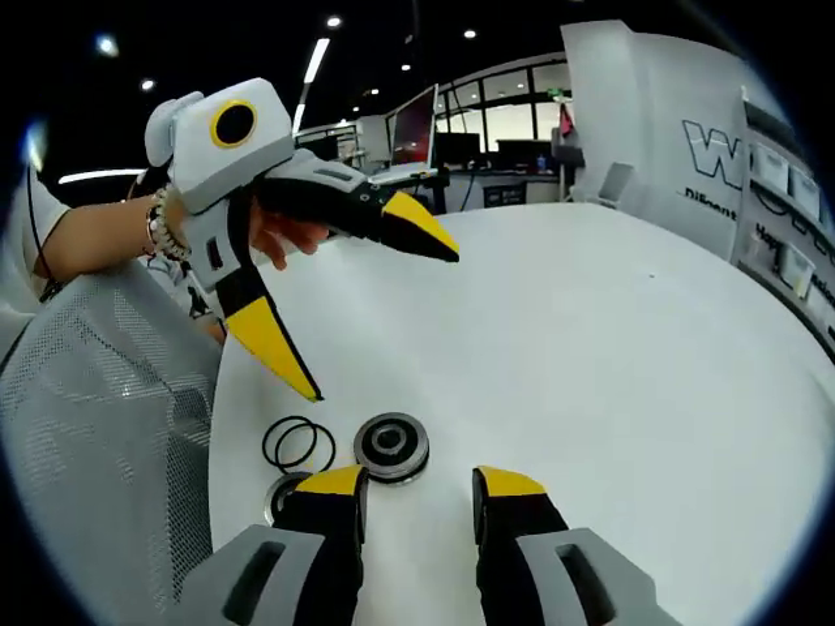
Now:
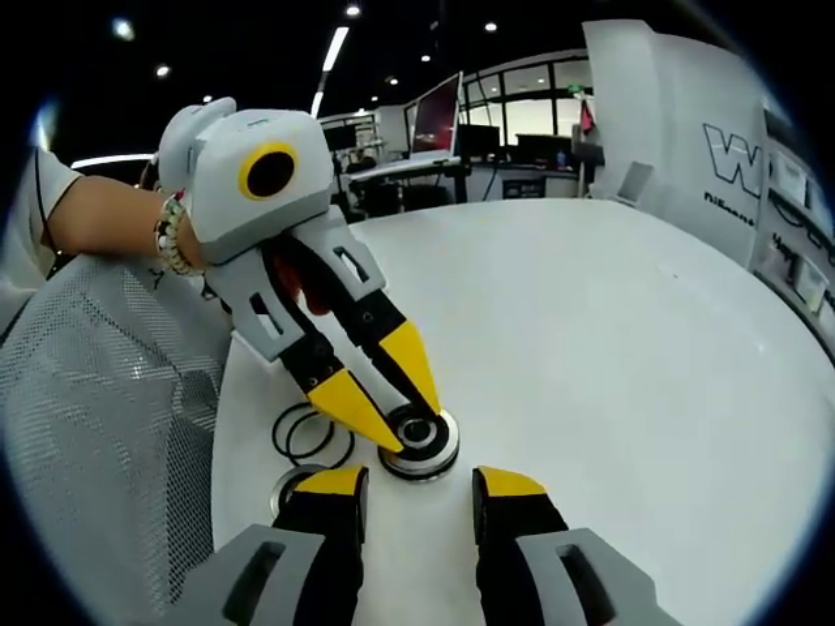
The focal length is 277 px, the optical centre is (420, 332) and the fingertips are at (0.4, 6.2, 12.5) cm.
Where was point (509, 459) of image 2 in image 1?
[503, 459]
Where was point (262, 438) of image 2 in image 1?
[254, 450]
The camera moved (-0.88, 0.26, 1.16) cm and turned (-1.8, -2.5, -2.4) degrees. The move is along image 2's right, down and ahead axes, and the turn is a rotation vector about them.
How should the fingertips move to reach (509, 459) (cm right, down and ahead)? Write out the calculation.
Same point in image 1: (503, 459)
Lens distortion: too large to triangulate
Depth by eye ~ 13.2 cm
Right of the camera ~ 4.8 cm
Down from the camera ~ 6.8 cm
Offset = (right, down, depth) - fingertips = (4.8, 6.8, 13.2) - (0.4, 6.2, 12.5) = (4.4, 0.6, 0.7) cm
Between the fingers? maybe
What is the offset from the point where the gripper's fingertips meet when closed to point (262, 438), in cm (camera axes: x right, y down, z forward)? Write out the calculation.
Same point in image 1: (254, 450)
Lens distortion: too large to triangulate
Depth by eye ~ 15.0 cm
Right of the camera ~ -10.3 cm
Down from the camera ~ 6.9 cm
Offset = (right, down, depth) - fingertips = (-10.3, 6.9, 15.0) - (0.4, 6.2, 12.5) = (-10.7, 0.7, 2.5) cm
Between the fingers? no
